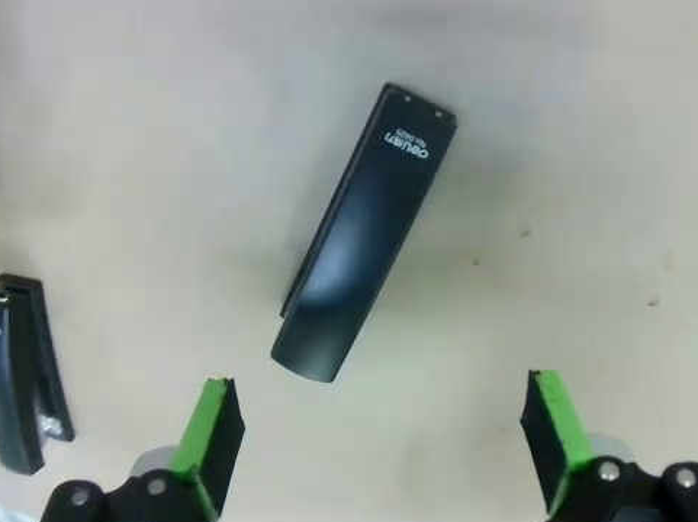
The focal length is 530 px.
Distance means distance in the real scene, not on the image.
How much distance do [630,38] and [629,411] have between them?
7.78 inches

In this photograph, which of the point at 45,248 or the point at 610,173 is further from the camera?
the point at 45,248

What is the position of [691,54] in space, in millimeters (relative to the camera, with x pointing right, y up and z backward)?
(153, 92, -186)

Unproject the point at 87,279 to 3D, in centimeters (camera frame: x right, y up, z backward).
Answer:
(-13.9, -1.0, -25.7)

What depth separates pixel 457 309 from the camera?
0.243 metres

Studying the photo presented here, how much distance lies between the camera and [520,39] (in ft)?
0.639

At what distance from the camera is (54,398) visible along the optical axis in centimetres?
28.2

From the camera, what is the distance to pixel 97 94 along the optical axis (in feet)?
0.715

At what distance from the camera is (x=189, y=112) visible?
21.8 cm

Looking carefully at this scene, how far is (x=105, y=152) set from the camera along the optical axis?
22.9 cm

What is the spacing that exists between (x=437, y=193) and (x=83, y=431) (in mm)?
269

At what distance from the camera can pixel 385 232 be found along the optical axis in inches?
7.36

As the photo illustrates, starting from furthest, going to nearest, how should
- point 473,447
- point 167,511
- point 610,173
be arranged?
point 473,447, point 610,173, point 167,511

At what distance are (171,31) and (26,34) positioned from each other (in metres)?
0.083

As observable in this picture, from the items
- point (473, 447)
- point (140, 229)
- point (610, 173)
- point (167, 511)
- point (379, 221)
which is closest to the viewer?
point (167, 511)

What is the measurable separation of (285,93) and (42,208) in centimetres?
14.4

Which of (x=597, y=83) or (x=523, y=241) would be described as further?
(x=523, y=241)

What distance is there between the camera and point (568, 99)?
0.202m

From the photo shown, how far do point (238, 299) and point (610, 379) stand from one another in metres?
0.198

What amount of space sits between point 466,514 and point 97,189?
0.283 m

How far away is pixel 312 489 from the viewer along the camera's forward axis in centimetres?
30.0

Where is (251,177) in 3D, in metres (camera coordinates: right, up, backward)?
(-0.043, 0.037, -0.228)
